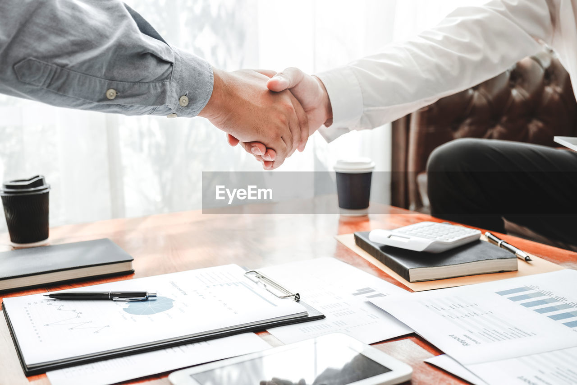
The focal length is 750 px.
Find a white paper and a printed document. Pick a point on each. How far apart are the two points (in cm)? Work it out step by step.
White paper: pixel (337, 300), depth ≈ 87.2 cm
Printed document: pixel (142, 318), depth ≈ 80.1 cm
Offset in the image plane ≈ 21.3 cm
Depth offset = 87.2 - 80.1 = 7.1 cm
Straight-line distance = √(offset in the image plane² + depth offset²) = √(21.3² + 7.1²) = 22.5 cm
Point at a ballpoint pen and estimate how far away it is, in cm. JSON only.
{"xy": [104, 294], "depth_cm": 85.0}
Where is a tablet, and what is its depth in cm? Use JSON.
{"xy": [303, 366], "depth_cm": 71.0}
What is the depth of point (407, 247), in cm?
97.8
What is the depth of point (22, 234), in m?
1.12
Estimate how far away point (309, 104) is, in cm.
130.2
